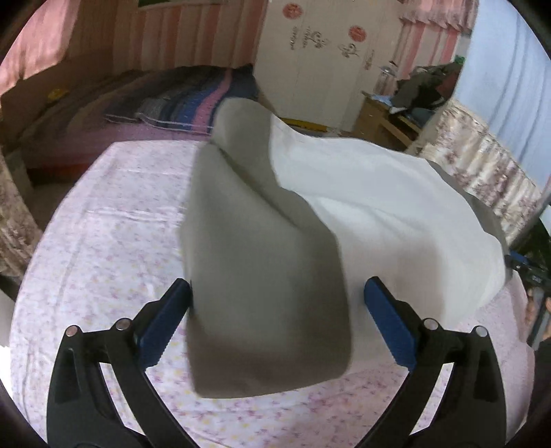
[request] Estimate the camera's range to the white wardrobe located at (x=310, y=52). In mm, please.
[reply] 1757 mm
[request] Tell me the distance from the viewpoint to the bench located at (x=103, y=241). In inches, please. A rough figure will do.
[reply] 7 in
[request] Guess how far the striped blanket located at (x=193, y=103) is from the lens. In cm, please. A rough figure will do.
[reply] 100 cm
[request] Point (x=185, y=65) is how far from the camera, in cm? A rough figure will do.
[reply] 212 cm
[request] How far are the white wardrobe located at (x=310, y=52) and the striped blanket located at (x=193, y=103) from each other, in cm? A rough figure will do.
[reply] 164 cm
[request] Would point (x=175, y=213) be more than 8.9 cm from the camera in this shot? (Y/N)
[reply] Y
